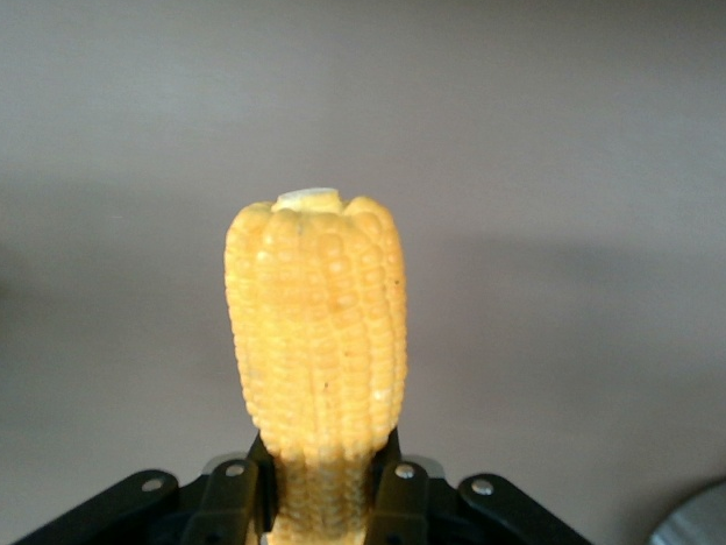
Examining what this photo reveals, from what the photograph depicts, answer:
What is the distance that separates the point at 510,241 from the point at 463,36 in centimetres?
16.7

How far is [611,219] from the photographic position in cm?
37.1

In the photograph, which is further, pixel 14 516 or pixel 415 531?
pixel 14 516

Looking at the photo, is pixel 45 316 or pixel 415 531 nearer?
pixel 415 531

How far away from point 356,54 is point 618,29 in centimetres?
20.0

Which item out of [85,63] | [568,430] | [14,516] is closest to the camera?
[85,63]

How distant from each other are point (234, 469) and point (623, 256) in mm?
369

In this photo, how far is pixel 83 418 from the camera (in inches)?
18.11

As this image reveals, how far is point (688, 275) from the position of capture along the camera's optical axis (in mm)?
377

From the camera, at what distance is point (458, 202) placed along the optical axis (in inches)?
14.85

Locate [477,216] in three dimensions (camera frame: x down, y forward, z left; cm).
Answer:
(-4.8, 37.9, -9.6)

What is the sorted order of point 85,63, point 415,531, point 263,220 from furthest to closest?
point 85,63, point 263,220, point 415,531

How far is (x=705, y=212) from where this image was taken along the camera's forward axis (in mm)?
364

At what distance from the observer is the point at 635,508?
0.434 meters

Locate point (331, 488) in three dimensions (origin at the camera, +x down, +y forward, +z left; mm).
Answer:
(58, 120, 9)

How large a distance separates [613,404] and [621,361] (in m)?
0.043

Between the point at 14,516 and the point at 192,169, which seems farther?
the point at 14,516

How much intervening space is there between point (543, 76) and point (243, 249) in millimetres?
330

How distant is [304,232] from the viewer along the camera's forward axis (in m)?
0.106

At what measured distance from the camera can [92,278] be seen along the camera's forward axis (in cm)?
42.2

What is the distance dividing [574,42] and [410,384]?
12.39 inches

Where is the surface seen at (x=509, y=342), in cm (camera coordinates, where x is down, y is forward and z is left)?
(6.3, 40.3, -13.1)

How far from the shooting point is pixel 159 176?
393 millimetres
